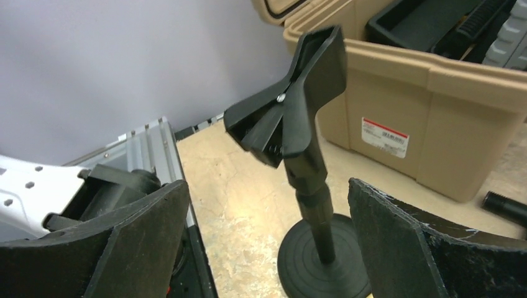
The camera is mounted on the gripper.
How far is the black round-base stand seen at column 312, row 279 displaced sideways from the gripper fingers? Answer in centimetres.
4.6 right
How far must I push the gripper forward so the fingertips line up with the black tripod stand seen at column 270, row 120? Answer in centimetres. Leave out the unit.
1.5
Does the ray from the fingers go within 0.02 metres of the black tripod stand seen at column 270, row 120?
Nope
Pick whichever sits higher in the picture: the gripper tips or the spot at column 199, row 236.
The gripper tips
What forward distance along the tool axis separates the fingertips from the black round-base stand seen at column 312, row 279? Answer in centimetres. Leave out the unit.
1.0
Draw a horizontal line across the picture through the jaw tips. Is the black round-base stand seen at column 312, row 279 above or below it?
Below
